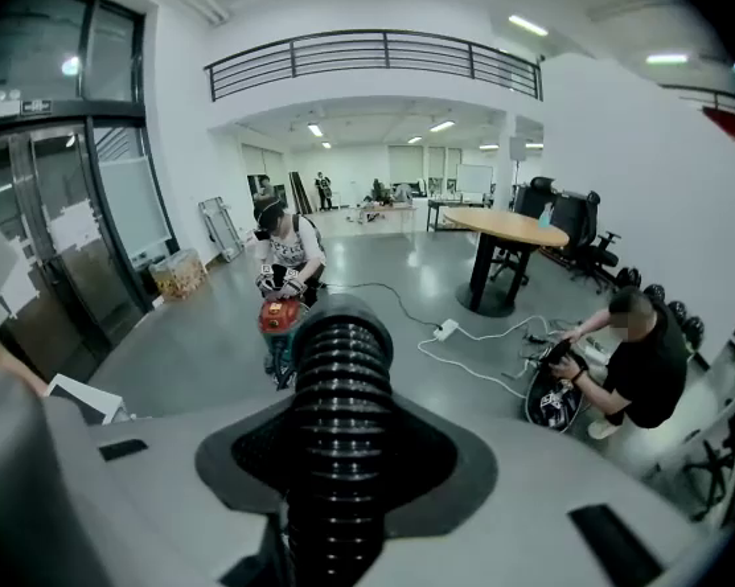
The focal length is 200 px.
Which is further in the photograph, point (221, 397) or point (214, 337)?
point (214, 337)

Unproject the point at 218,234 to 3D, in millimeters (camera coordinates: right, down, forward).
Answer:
(-2561, -1033, 2854)

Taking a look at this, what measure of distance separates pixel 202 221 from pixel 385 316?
10.830ft

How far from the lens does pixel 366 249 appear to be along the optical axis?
3088 millimetres

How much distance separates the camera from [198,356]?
1.28 meters

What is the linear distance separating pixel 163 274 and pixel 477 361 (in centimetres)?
343.9

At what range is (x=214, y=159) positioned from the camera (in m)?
2.67

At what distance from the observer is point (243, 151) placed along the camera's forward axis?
3837 mm

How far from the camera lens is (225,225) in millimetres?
3037

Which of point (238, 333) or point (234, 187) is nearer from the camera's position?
point (238, 333)

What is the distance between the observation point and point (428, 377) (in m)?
1.17

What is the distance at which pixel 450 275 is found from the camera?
2268 millimetres

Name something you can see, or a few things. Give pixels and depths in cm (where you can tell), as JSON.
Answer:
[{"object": "hose", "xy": [340, 413]}, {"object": "red vacuum cleaner", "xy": [278, 313], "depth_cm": 104.7}]

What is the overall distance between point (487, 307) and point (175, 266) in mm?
3545

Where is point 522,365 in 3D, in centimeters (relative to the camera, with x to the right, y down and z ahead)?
(107.1, 48.8, 116.5)

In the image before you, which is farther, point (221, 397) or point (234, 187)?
point (234, 187)

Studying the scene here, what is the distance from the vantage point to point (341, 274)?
239.1cm

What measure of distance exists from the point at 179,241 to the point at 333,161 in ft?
18.96
